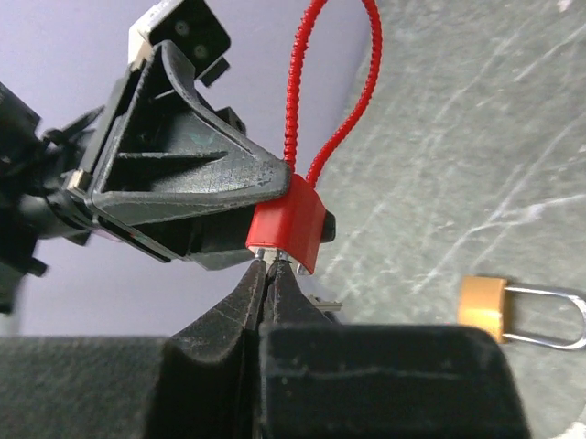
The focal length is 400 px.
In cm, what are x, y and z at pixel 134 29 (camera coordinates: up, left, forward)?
(11.7, 9.8, 24.1)

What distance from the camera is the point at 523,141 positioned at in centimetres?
36.6

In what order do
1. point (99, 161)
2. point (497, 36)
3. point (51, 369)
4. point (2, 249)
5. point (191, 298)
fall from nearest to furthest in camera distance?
point (51, 369) → point (99, 161) → point (2, 249) → point (497, 36) → point (191, 298)

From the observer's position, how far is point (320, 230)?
16.2 cm

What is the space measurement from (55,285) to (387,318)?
0.55 meters

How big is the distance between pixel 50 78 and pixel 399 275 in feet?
1.77

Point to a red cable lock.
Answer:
(288,221)

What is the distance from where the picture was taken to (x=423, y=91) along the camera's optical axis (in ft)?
1.64

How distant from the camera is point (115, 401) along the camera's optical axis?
3.0cm

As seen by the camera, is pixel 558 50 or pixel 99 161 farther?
pixel 558 50

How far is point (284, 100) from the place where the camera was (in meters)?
0.66

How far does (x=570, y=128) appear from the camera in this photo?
0.33 m

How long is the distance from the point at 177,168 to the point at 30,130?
110 millimetres

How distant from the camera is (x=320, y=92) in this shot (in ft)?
2.20

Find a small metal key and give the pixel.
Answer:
[327, 305]

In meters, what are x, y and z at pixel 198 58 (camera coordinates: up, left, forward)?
(0.102, 0.060, 0.251)

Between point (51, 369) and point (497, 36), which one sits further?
point (497, 36)

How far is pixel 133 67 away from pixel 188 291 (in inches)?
23.67

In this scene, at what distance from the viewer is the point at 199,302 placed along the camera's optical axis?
77.4cm
